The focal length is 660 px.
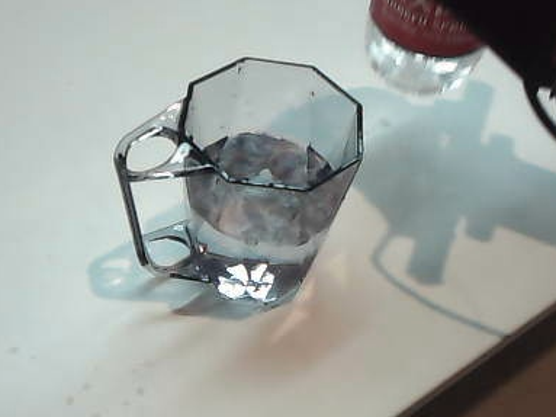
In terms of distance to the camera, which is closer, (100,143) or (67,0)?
(100,143)

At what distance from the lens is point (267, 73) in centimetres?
31.0

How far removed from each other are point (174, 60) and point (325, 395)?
0.26 m

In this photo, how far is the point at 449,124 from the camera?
1.486 ft

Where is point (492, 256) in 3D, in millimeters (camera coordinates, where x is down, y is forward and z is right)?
(28, 385, 124)

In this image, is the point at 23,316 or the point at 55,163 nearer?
the point at 23,316

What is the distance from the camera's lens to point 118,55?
0.46 meters

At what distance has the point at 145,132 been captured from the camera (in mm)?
286

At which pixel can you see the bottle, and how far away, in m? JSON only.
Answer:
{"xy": [415, 15], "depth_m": 0.334}

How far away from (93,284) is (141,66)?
17.6 centimetres

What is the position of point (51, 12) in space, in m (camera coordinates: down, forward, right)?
(-0.140, 0.480, -0.162)

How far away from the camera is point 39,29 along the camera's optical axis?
46.6 centimetres

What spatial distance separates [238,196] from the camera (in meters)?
0.28

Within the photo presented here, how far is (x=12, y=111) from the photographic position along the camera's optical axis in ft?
1.36

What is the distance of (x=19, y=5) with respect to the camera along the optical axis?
0.48 metres

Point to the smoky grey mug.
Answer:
(270, 173)

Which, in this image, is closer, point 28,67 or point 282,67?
point 282,67

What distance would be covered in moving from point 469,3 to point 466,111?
6.82 inches

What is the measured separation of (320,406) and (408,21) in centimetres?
19.5
